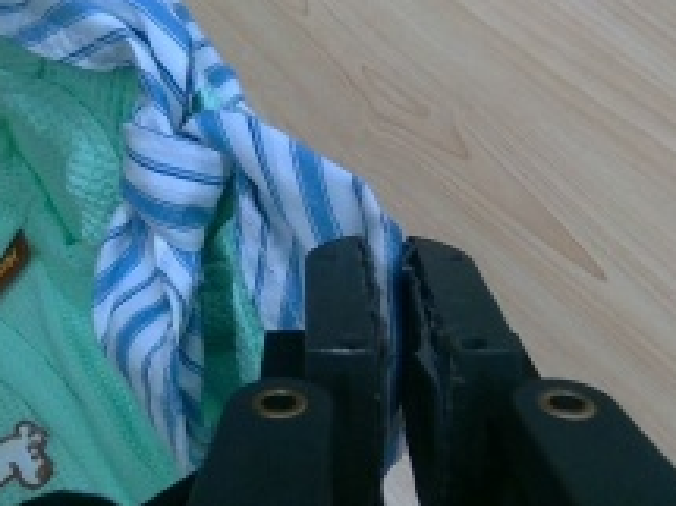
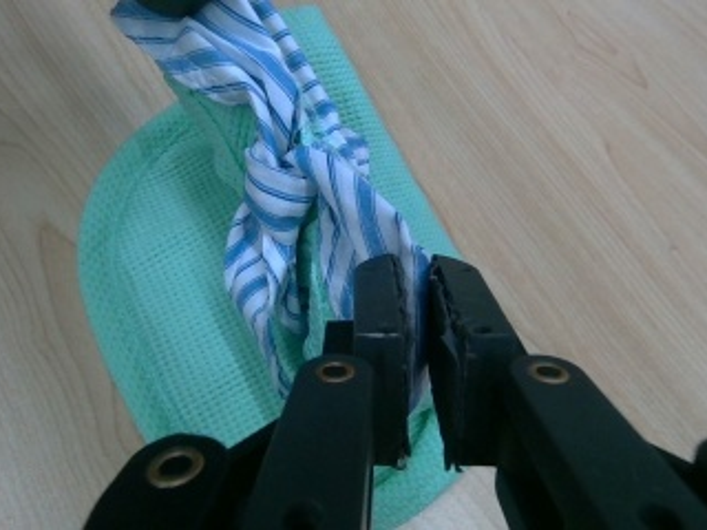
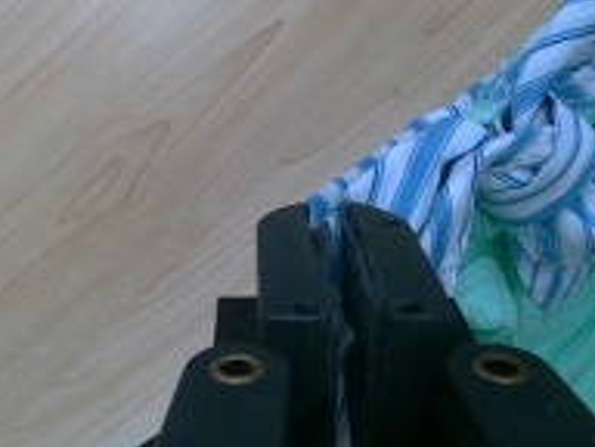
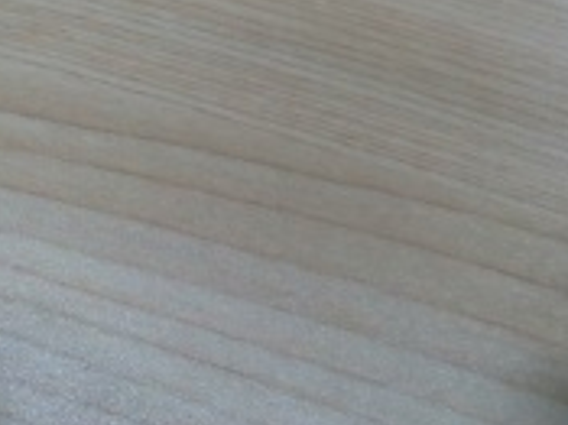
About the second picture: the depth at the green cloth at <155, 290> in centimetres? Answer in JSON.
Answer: {"result_cm": 17.1}
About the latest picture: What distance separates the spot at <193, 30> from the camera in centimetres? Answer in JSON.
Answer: {"result_cm": 13.2}
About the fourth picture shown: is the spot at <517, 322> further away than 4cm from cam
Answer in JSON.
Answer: {"result": true}
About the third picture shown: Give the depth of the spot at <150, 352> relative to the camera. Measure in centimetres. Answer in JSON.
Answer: {"result_cm": 23.1}
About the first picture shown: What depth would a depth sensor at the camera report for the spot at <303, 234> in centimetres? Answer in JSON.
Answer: {"result_cm": 9.4}
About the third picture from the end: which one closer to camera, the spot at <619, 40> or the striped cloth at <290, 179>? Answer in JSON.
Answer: {"result": "striped cloth at <290, 179>"}
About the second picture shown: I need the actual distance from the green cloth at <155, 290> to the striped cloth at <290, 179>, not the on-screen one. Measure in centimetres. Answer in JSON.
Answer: {"result_cm": 9.5}
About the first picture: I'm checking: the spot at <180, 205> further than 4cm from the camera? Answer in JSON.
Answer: {"result": true}
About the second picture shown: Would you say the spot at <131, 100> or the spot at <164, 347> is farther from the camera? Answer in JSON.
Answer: {"result": "spot at <131, 100>"}
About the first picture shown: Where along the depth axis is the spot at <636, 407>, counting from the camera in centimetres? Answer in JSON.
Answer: {"result_cm": 24.2}
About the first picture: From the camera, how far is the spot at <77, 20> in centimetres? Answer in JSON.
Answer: {"result_cm": 10.6}
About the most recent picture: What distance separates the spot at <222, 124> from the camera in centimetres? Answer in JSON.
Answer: {"result_cm": 12.1}
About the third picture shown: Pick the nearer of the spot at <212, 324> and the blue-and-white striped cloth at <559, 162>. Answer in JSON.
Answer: {"result": "blue-and-white striped cloth at <559, 162>"}
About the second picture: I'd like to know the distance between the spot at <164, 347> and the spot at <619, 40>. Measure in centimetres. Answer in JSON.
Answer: {"result_cm": 27.6}
